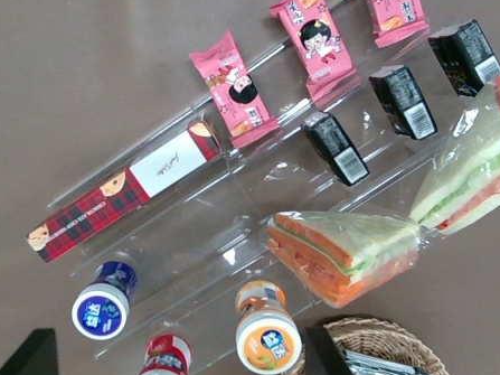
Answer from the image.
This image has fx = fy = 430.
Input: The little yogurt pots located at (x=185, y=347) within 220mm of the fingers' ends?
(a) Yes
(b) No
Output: (b)
